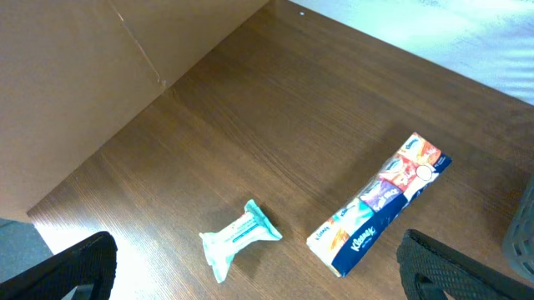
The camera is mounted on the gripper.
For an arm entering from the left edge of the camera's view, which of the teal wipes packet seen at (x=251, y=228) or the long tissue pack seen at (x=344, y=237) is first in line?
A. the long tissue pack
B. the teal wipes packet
B. the teal wipes packet

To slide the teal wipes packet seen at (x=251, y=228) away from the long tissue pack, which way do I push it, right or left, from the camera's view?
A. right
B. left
B. left

